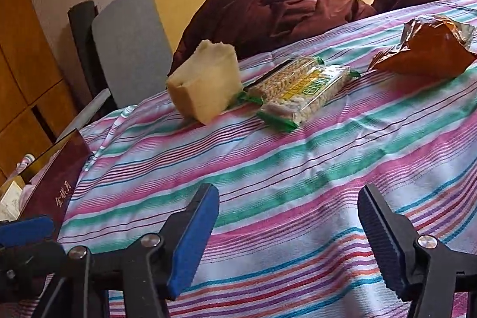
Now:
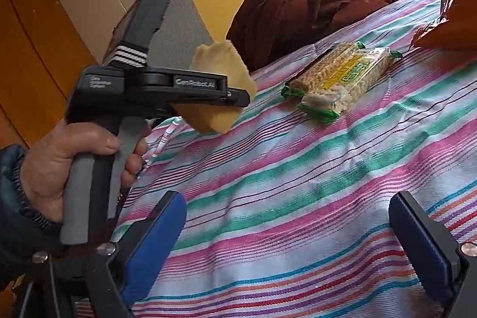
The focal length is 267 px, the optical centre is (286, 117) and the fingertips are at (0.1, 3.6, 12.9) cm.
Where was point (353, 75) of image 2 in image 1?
[313, 89]
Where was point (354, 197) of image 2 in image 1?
[317, 203]
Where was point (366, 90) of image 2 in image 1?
[324, 104]
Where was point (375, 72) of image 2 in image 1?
[334, 88]
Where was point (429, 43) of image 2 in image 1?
[387, 67]
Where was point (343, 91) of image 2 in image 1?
[303, 103]
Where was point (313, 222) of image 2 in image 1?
[278, 225]
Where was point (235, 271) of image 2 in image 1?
[203, 271]
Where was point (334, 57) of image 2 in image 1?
[294, 69]
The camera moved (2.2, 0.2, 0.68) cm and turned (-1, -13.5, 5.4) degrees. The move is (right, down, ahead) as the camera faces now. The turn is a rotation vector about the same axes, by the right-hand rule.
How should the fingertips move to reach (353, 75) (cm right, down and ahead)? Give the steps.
Same point in image 1: (313, 89)
Lens distortion: too large to triangulate
Estimated depth: about 23.9 cm
Right of the camera: about 6.2 cm
Down from the camera: about -3.8 cm
Offset = (right, down, depth) - fingertips = (6.2, -3.8, 23.9) - (0.1, 3.6, 12.9) = (6.1, -7.4, 11.0) cm
Between the fingers? no
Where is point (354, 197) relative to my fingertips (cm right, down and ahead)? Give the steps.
Same point in image 1: (317, 203)
Lens distortion: small
Corrected for the turn = (317, 203) rotated by (1, 13.5, -5.4) degrees = (392, 196)
Shift in x = 392 - 354 = 38 px
Pixels from centre = 392 - 286 = 106 px
Depth = (focal length * move right - pixels from centre * move ahead) / shift = (267 * 2.2 - 106 * 0.68) / 38 = (587.4 - 72.08) / 38 = 515.32 / 38 = 13.6 cm
Right of the camera: about 3.7 cm
Down from the camera: about 4.3 cm
Offset = (right, down, depth) - fingertips = (3.7, 4.3, 13.6) - (0.1, 3.6, 12.9) = (3.6, 0.7, 0.7) cm
Between the fingers? maybe
